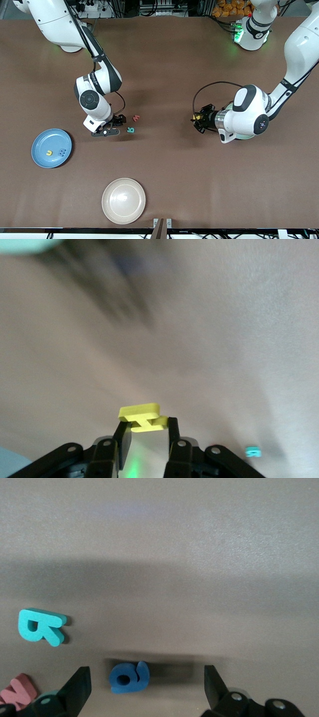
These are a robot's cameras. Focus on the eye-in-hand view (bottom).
1. Up or down relative to the camera picture to get the arm pointing at the teal letter near (42, 626)? Reply in plain English.
For the fingers to point right at the teal letter near (42, 626), the wrist-cam view says move up.
2. I want to know the distance between the gripper fingertips and the small blue letter near (130, 678). Measure in meters. Reply in plain English.
The gap from the gripper tips to the small blue letter near (130, 678) is around 0.016 m.
3. In the left-right direction, how far is the teal letter near (42, 626) from the fingers? Measure in meters. Reply in plain English.
Compared with the fingertips, the teal letter near (42, 626) sits off to the side by 0.082 m left.
